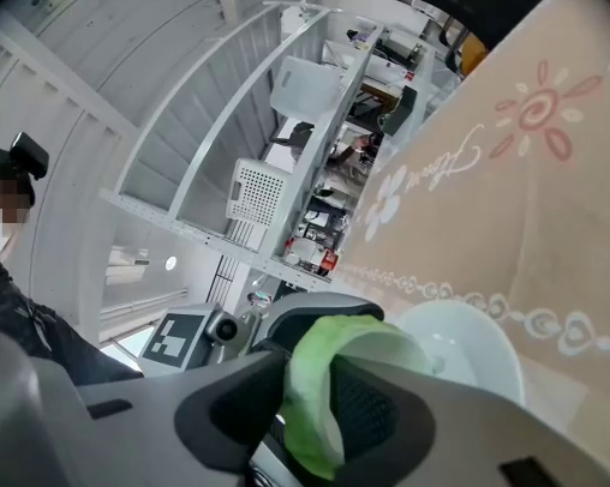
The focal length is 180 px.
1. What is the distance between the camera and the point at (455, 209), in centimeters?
14.8 cm.
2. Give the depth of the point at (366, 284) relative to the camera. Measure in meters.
0.296 m.
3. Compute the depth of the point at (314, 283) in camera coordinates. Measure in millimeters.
623 mm.
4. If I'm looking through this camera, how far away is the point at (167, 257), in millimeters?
5321 mm.
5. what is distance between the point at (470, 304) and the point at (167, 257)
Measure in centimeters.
710.2 cm.
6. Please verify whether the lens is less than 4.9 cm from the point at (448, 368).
No.
